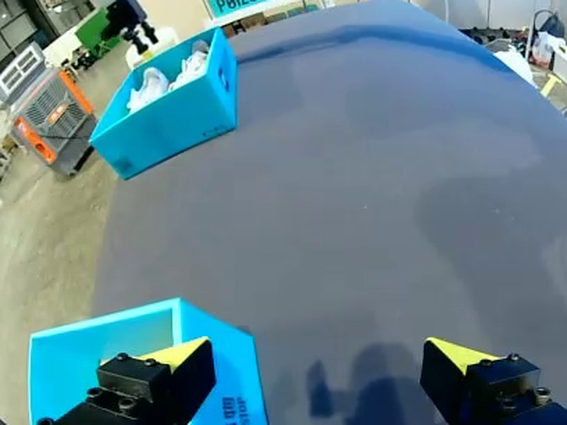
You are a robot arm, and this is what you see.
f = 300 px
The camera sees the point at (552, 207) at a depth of 281 millimeters.
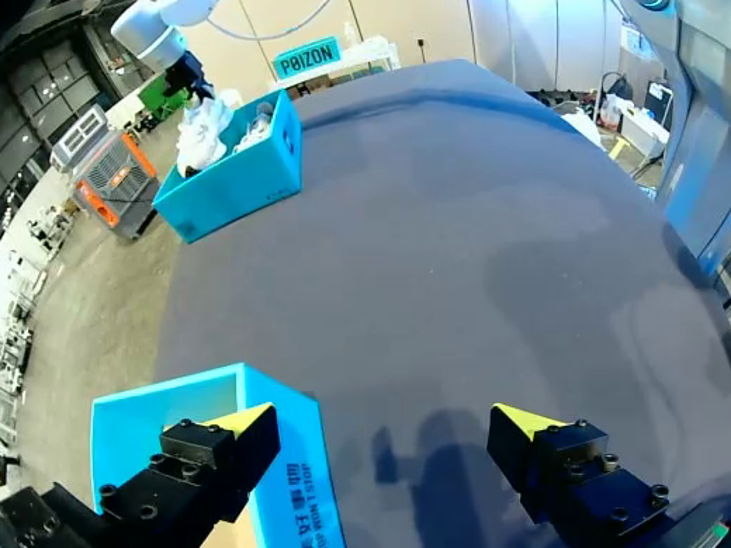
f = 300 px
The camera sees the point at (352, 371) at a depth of 338 millimeters.
